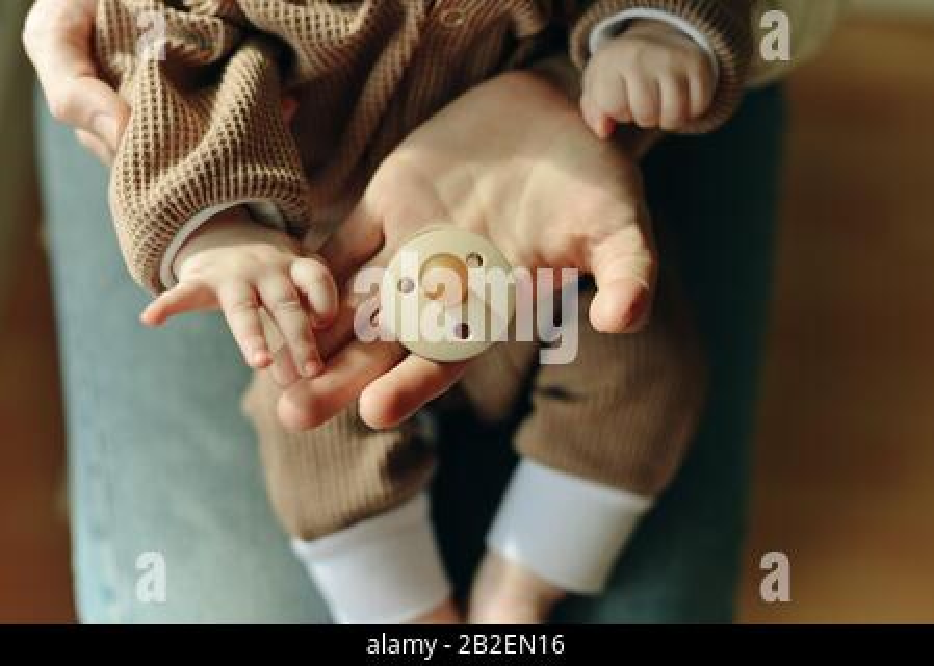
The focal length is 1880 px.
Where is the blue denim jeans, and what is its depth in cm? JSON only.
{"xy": [213, 471], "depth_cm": 72.2}
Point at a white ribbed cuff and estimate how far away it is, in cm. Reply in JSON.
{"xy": [564, 527], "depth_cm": 70.1}
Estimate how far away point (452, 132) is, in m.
0.625
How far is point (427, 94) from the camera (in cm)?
63.6
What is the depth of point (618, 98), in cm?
60.5
